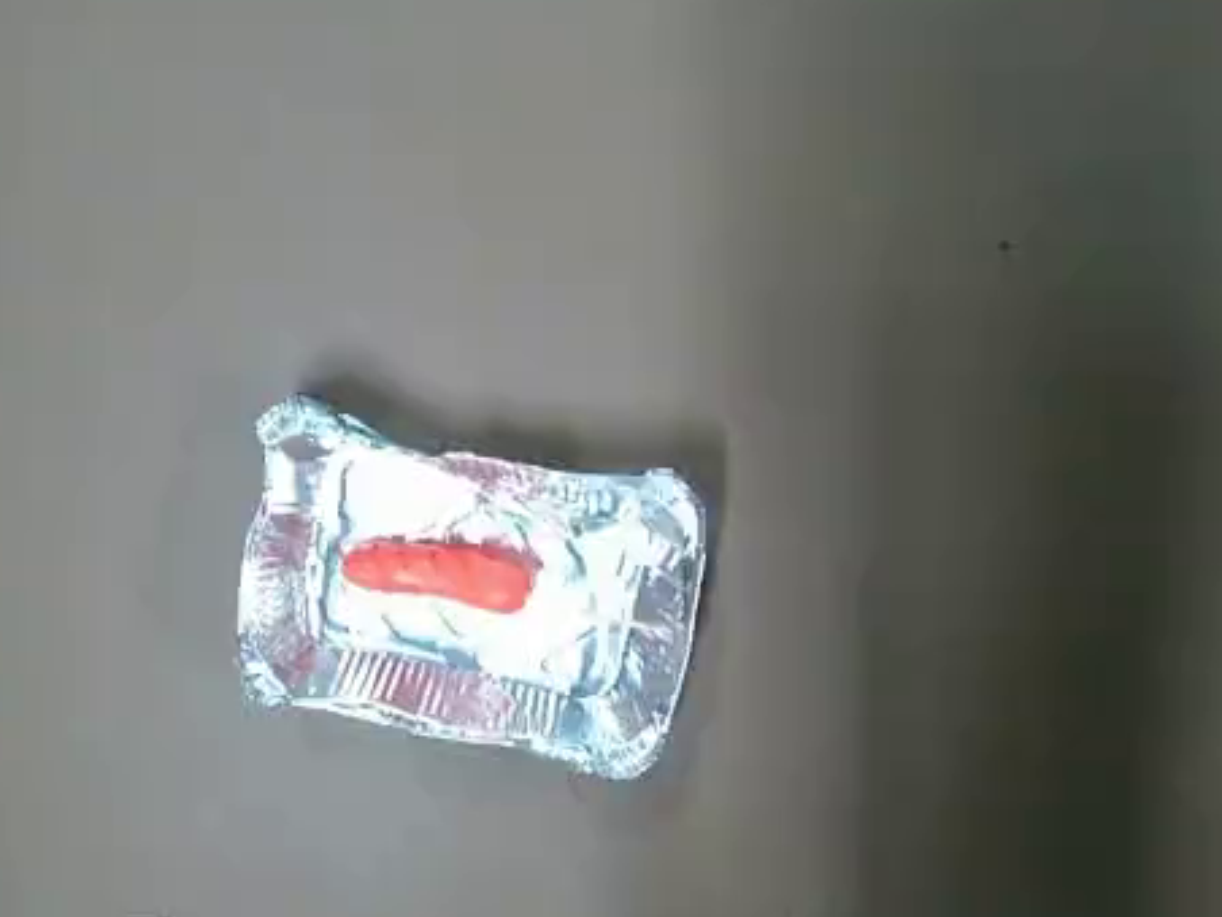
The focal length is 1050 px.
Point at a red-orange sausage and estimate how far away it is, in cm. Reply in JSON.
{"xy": [479, 574], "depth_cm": 53.0}
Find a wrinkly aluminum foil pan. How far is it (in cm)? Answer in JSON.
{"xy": [571, 680], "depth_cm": 54.8}
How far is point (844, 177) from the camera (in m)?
0.506
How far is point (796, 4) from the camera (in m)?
0.490
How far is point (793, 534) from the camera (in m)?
0.545
